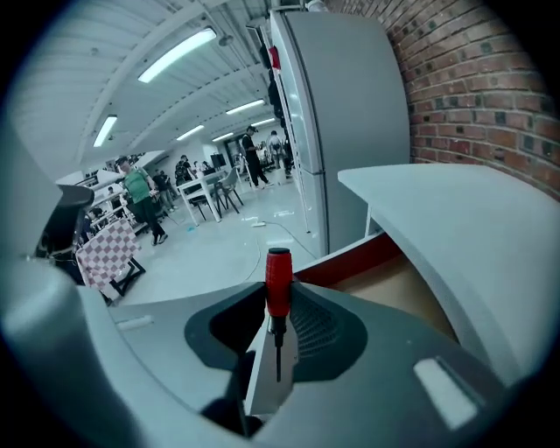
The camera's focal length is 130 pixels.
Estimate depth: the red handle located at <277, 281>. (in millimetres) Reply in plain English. Looking through the camera, the red handle located at <277, 281> is about 106 mm away.
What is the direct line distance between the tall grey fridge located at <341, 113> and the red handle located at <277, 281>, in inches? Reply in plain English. A string stretched from the tall grey fridge located at <341, 113> to the red handle located at <277, 281> would measure 25 in.
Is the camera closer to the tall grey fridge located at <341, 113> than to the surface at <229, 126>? Yes.
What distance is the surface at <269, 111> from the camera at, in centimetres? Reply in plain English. The z-distance from the camera to the surface at <269, 111> is 332 cm.
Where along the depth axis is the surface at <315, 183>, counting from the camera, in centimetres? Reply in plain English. The surface at <315, 183> lies at roughly 57 cm from the camera.
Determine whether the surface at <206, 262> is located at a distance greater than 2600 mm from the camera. No.
